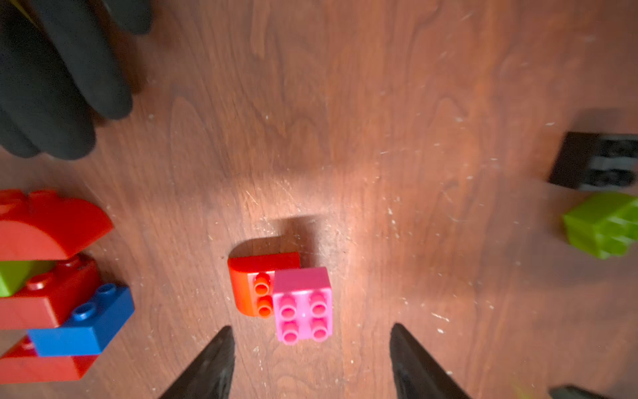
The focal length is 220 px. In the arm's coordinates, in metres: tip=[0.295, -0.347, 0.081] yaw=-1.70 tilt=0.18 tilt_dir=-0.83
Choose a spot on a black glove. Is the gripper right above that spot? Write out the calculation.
Black glove: pixel (52, 86)
Spot straight below the gripper: (307, 279)
Error right in the image ~ -0.110 m
Error up in the image ~ 0.094 m
Image right, in the arm's axes = (cos(yaw), sin(yaw)) = (cos(-1.70), sin(-1.70)) = (-0.129, -0.992)
Image up, in the arm's axes = (-sin(yaw), cos(yaw)) = (0.992, -0.129)
Move = error right * image right + error up * image up = -0.110 * (-0.129, -0.992) + 0.094 * (0.992, -0.129) = (0.107, 0.097) m
Goal = tip + move = (0.295, -0.347) + (0.107, 0.097) = (0.402, -0.250) m
Length of the move = sqrt(0.107**2 + 0.097**2) = 0.144 m
Lined up (within 0.02 m)? 0.144 >= 0.02, so no
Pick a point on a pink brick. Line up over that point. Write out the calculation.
Pink brick: pixel (303, 303)
Spot straight below the gripper: (307, 279)
Error right in the image ~ -0.004 m
Error up in the image ~ -0.011 m
Image right, in the arm's axes = (cos(yaw), sin(yaw)) = (cos(-1.70), sin(-1.70)) = (-0.129, -0.992)
Image up, in the arm's axes = (-sin(yaw), cos(yaw)) = (0.992, -0.129)
Move = error right * image right + error up * image up = -0.004 * (-0.129, -0.992) + (-0.011) * (0.992, -0.129) = (-0.010, 0.005) m
Goal = tip + move = (0.295, -0.347) + (-0.010, 0.005) = (0.285, -0.342) m
Length of the move = sqrt((-0.010)**2 + 0.005**2) = 0.011 m
Lined up before moving (within 0.02 m)? 0.011 < 0.02, so yes
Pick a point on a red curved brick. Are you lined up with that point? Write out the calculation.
Red curved brick: pixel (245, 276)
Spot straight below the gripper: (307, 279)
Error right in the image ~ -0.038 m
Error up in the image ~ -0.005 m
Image right, in the arm's axes = (cos(yaw), sin(yaw)) = (cos(-1.70), sin(-1.70)) = (-0.129, -0.992)
Image up, in the arm's axes = (-sin(yaw), cos(yaw)) = (0.992, -0.129)
Move = error right * image right + error up * image up = -0.038 * (-0.129, -0.992) + (-0.005) * (0.992, -0.129) = (0.000, 0.038) m
Goal = tip + move = (0.295, -0.347) + (0.000, 0.038) = (0.295, -0.309) m
Length of the move = sqrt(0.000**2 + 0.038**2) = 0.038 m
Lined up (within 0.02 m)? 0.038 >= 0.02, so no
